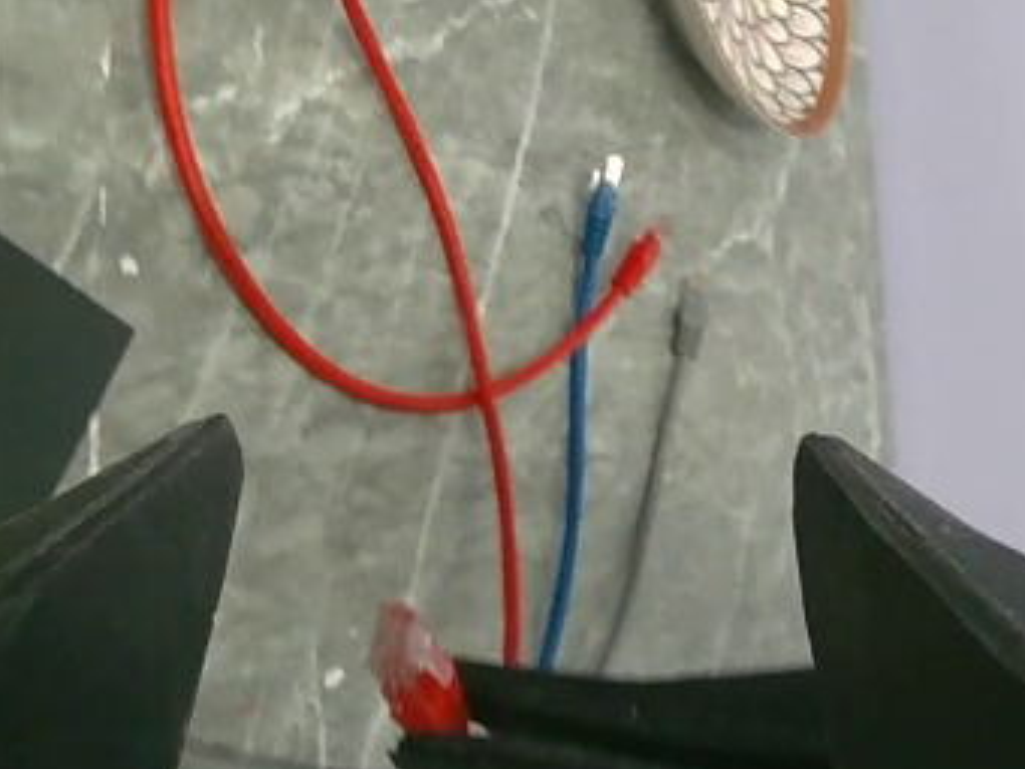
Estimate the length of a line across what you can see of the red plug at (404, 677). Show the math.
Physical size ≈ 1.3 cm
Opposite edges: (380, 689), (448, 657)
Apparent size = √((448 - 380)² + (689 - 657)²) = 75 px
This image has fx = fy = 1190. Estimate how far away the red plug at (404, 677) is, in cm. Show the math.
Depth = focal length × physical size / apparent size = 1190 × 1.3 / 75 = 20.6 cm
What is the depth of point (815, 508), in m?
0.137
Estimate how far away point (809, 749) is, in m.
0.192
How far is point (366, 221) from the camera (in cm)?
40.1
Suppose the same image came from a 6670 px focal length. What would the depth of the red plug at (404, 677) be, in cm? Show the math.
Depth = focal length × physical size / apparent size = 6670 × 1.3 / 75 = 115.6 cm
